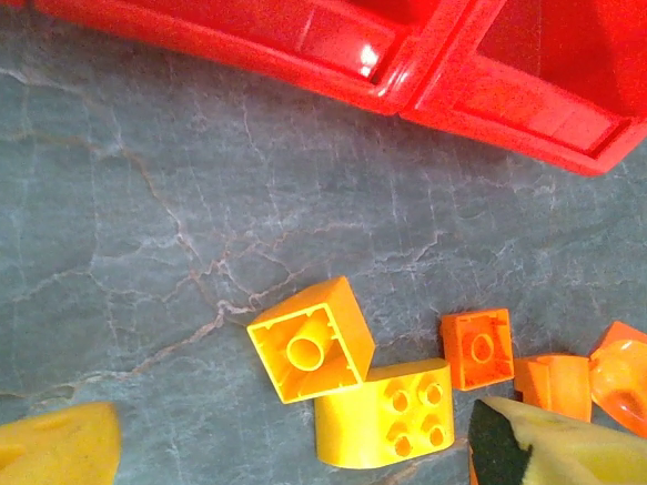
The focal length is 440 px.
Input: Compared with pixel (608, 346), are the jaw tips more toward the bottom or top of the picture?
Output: The jaw tips are closer to the bottom edge than pixel (608, 346).
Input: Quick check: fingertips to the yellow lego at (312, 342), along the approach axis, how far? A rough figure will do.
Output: Roughly 0.06 m ahead of the tips.
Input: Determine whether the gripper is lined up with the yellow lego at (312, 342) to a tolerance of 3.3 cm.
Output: yes
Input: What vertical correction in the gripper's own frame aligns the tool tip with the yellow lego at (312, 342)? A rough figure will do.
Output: Go 0.02 m down.
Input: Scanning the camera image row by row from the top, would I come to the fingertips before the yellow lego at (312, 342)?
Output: No.
